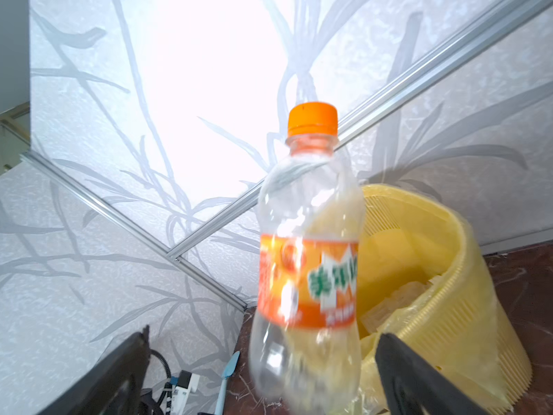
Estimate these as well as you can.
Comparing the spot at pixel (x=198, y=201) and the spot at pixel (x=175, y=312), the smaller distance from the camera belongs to the spot at pixel (x=198, y=201).
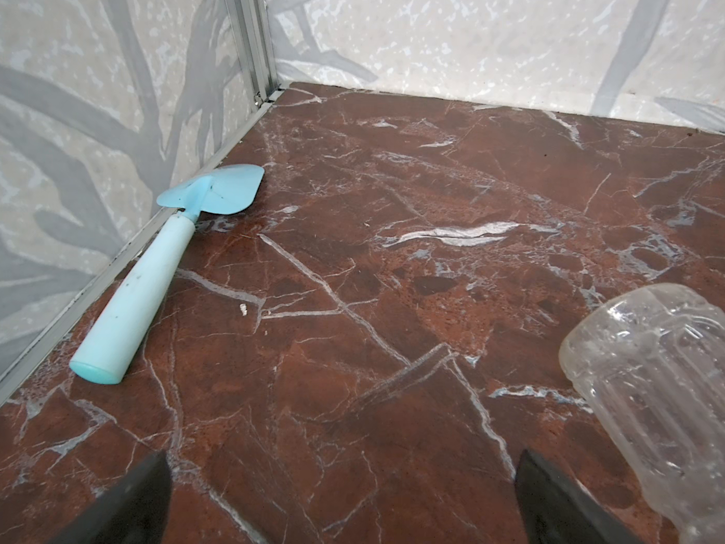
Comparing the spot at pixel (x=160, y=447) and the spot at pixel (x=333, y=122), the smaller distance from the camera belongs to the spot at pixel (x=160, y=447).
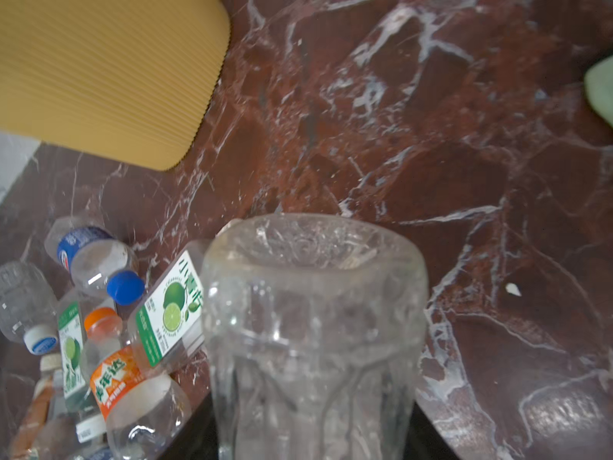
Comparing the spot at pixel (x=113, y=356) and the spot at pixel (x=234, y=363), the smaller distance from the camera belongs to the spot at pixel (x=234, y=363).
